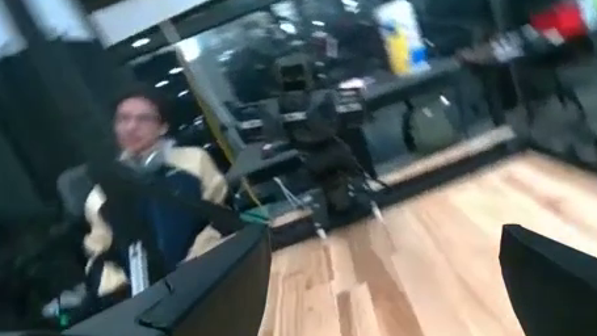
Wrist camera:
Operator: depth from camera for the spot at (12, 0)
Options: 0.70 m | 0.36 m
Robot: 0.70 m
Operator: what is distance of the spot at (356, 297) to the camera
Options: 1.71 m | 0.97 m | 0.55 m
Robot: 0.55 m
Operator: Give the depth of the spot at (576, 33) relative to the camera.
Options: 3.65 m | 2.27 m | 1.41 m | 0.88 m
Robot: 2.27 m
Operator: Distance from camera to the spot at (400, 17) minus distance to the spot at (568, 160): what is it?
Options: 1.37 m | 0.14 m | 0.29 m | 0.63 m
Robot: 0.63 m
Operator: Estimate the camera's range to the spot at (297, 79).
Options: 1.24 m | 0.16 m | 0.62 m | 0.31 m
Robot: 0.62 m
Operator: 0.47 m: is the spot at (142, 193) farther than that from the camera?
Options: Yes | No
Robot: Yes
